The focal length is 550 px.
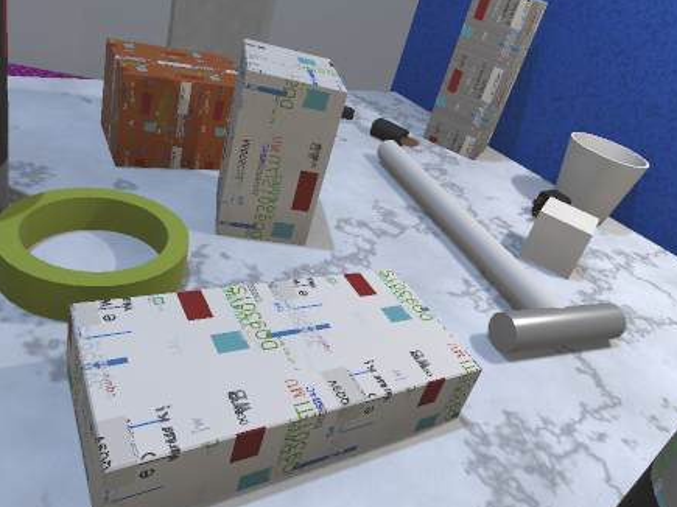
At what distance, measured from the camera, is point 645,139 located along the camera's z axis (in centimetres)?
59.5

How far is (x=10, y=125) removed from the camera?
446mm

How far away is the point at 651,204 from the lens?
60.4 centimetres

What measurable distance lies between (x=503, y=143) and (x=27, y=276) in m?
0.607

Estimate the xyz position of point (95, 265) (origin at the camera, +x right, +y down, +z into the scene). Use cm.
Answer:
(-14.1, 0.6, 33.5)

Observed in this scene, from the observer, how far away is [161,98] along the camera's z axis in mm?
417

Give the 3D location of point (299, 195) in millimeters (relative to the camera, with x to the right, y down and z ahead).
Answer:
(-26, -41, 386)

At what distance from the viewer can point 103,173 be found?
0.422 metres

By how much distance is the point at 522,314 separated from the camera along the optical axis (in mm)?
360

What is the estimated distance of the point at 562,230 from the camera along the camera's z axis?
0.464 metres

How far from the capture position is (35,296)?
286mm

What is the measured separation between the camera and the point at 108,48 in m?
0.445

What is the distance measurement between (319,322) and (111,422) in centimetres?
10.7

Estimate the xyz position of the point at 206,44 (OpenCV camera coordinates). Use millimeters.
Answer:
(-619, -990, 2597)
